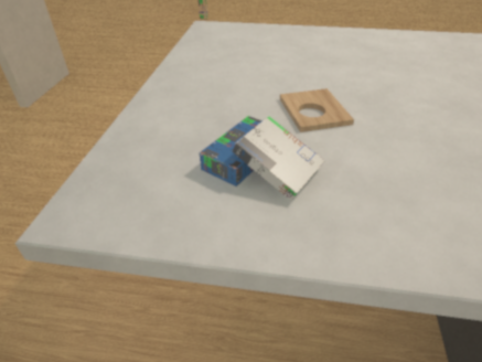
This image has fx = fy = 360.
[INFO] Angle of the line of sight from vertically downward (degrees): 48 degrees
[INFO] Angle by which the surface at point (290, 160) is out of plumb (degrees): 67 degrees
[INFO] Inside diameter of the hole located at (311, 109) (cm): 4.0 centimeters
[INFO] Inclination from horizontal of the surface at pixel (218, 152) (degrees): 0 degrees
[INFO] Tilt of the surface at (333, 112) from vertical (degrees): 90 degrees
